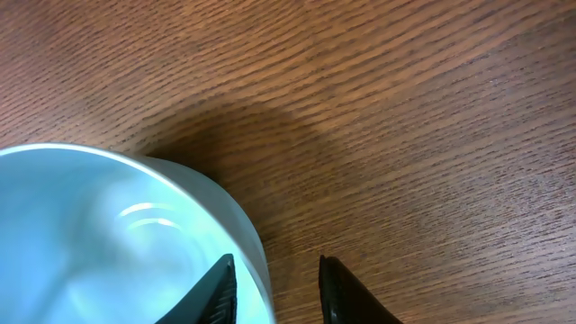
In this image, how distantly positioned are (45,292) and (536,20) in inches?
8.52

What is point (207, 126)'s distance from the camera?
120 millimetres

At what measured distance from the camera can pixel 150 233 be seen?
128mm

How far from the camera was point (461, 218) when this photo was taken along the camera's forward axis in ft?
0.374

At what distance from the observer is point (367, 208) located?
11.8cm

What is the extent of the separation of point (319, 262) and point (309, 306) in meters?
0.026

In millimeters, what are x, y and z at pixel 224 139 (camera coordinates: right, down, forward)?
(-25, -9, 120)

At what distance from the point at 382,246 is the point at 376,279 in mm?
15

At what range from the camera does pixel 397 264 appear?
120 mm

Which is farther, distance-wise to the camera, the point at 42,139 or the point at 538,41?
the point at 42,139

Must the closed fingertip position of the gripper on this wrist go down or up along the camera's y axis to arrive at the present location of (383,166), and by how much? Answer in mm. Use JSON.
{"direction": "up", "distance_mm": 32}

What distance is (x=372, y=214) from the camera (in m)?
0.118

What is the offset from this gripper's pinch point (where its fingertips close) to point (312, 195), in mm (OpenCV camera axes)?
(11, -21, 25)

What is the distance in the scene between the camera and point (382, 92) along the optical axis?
4.36 inches

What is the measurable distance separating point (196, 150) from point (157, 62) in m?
0.039

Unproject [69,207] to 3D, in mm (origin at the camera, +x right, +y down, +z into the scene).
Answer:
(-89, 19, 120)

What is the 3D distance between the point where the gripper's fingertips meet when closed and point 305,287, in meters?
0.038

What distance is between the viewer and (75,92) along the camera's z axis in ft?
0.410

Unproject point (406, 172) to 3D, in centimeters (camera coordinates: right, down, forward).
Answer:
(4.7, 0.4, 11.4)

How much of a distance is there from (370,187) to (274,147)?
0.136 ft

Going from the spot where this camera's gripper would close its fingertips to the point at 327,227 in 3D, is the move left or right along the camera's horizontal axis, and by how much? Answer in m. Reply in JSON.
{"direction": "right", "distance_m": 0.017}

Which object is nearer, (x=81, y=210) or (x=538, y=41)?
(x=538, y=41)

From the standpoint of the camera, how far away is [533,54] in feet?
0.338

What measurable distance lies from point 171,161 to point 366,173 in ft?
0.267
